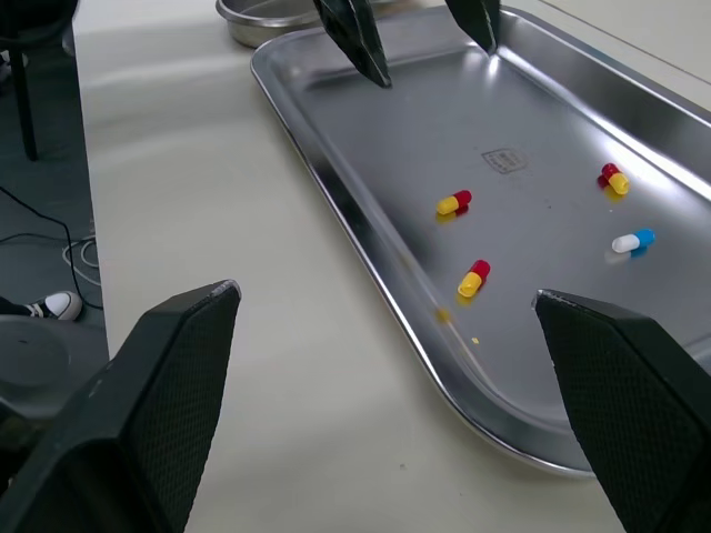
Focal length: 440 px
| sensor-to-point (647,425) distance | 6.5 centimetres |
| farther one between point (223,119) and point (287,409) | point (223,119) |
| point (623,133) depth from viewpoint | 25.6 centimetres |
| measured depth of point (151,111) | 27.5 centimetres |
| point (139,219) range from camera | 21.0 centimetres |
